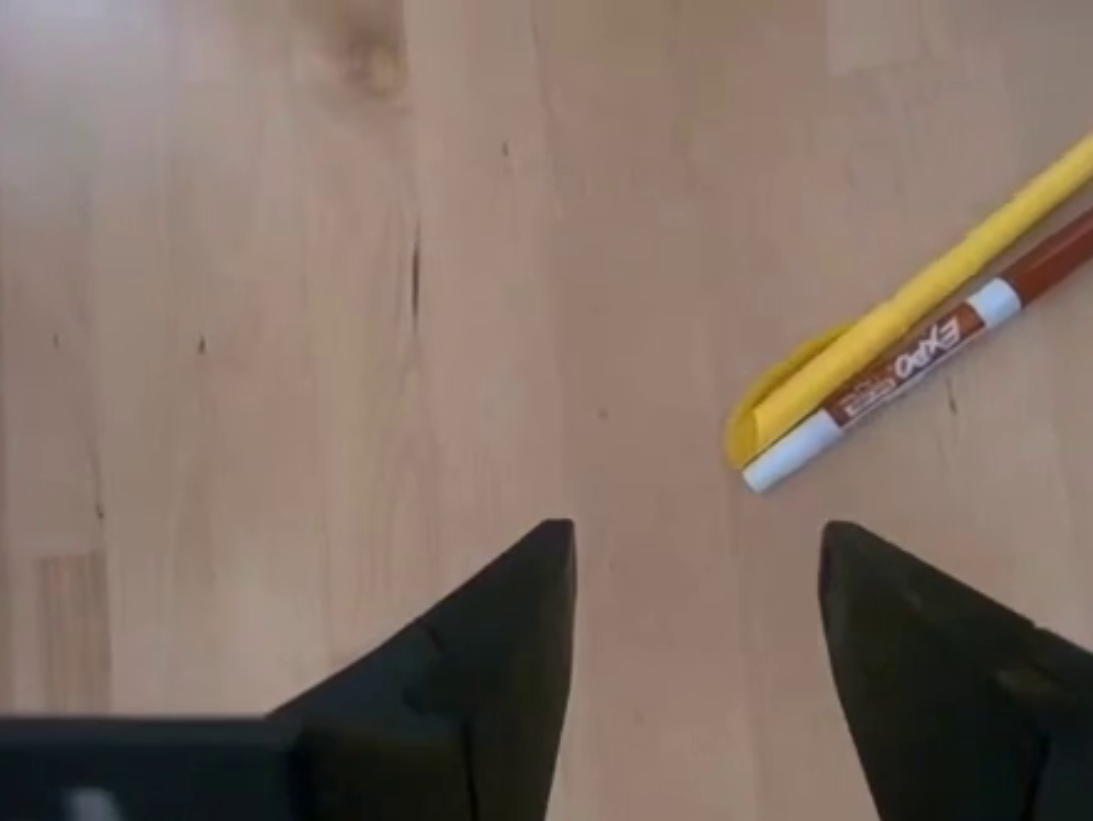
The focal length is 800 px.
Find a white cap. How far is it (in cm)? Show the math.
Position in the image: (809, 440)
Opposite edges: (748, 485), (833, 421)
Size in the image = √((833 − 748)² + (485 − 421)²) = 106 px
True size ≈ 3.1 cm
Depth = focal length × true size ÷ size in the image = 800 × 3.1 ÷ 106 = 23.4 cm
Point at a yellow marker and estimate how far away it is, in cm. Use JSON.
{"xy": [831, 358], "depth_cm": 22.9}
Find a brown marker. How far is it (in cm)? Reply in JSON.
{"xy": [1084, 236], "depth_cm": 21.7}
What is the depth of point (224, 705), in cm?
27.8
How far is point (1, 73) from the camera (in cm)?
32.5
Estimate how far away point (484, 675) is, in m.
0.065
